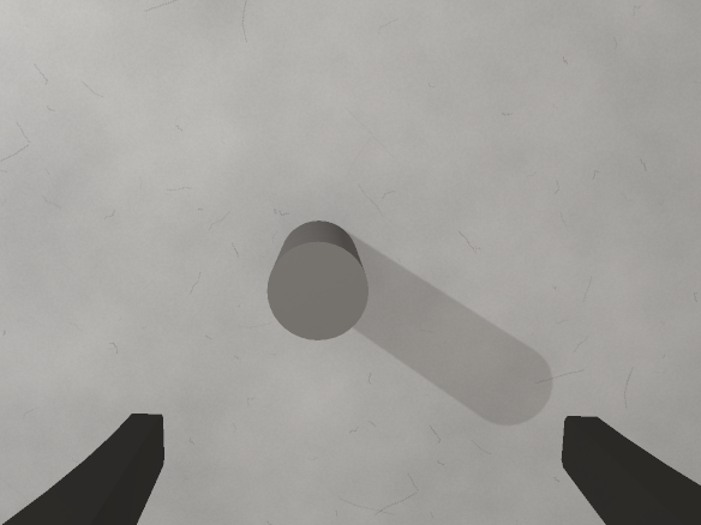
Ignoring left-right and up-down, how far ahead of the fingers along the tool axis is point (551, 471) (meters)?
about 0.088 meters
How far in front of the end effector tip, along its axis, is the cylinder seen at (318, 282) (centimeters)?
about 4.3 centimeters
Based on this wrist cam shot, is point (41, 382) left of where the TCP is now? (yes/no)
yes
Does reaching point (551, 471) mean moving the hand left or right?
right
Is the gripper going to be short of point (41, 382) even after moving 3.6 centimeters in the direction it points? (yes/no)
yes
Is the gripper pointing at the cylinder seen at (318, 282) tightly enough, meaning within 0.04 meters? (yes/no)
yes
